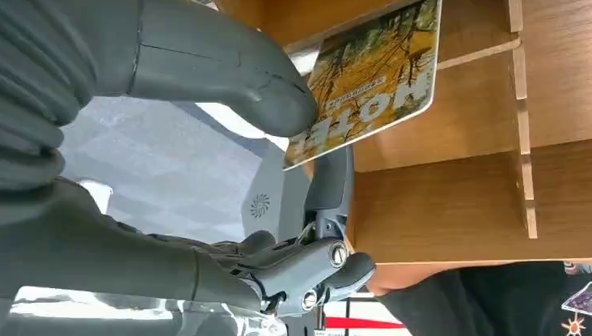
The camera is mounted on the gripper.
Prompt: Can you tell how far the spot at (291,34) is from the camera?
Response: I'd say 5 inches.

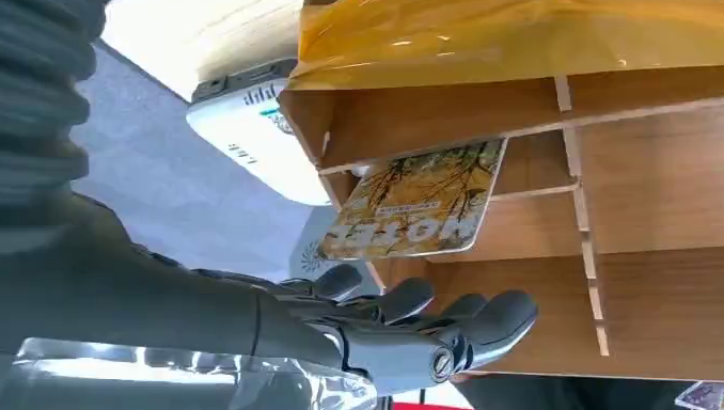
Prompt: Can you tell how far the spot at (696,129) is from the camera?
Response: I'd say 6 inches.

